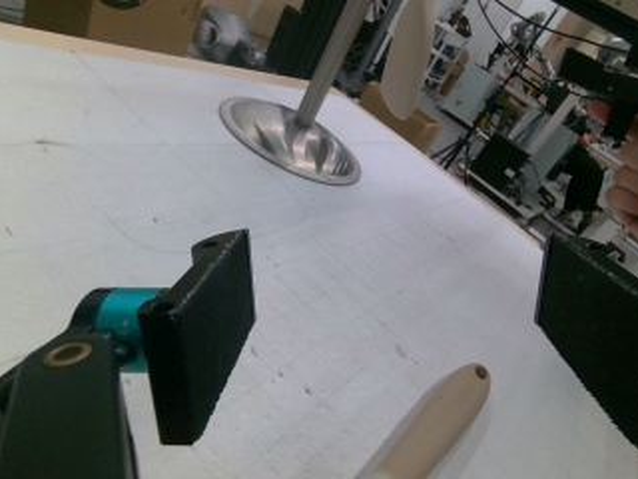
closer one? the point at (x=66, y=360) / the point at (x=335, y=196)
the point at (x=66, y=360)
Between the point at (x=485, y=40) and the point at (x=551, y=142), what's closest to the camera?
The point at (x=551, y=142) is closer to the camera.
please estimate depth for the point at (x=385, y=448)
The depth is 19.2 cm.
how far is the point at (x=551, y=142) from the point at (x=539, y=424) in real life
Just about 332.9 cm.
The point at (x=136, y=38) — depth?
Close to 167.7 cm.
